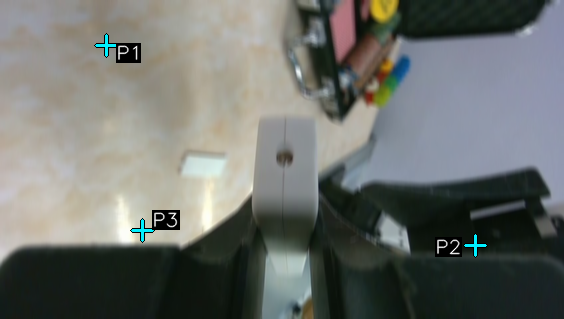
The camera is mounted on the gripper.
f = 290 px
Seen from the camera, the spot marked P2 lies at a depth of 203 mm.
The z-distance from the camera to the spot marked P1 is 189 mm.
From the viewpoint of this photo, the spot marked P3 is 282 mm away.
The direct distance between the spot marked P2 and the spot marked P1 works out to 290 mm.
